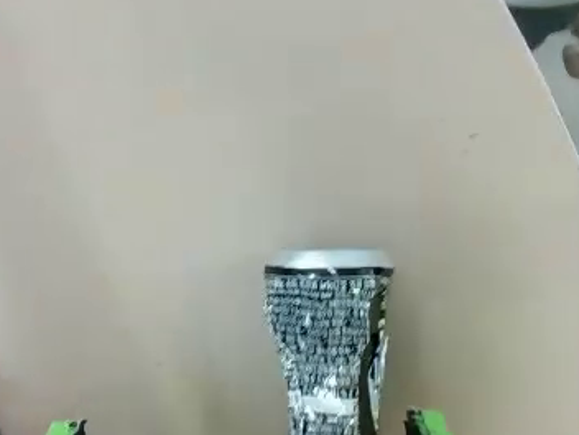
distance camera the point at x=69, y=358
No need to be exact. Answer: 10 inches.
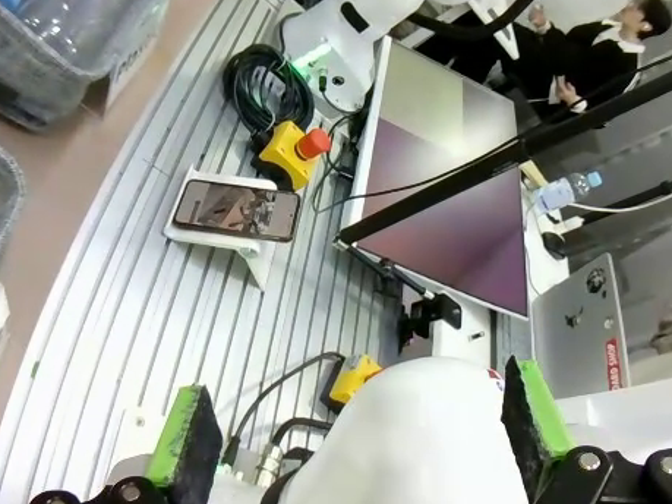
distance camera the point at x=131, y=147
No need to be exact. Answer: 24 inches.
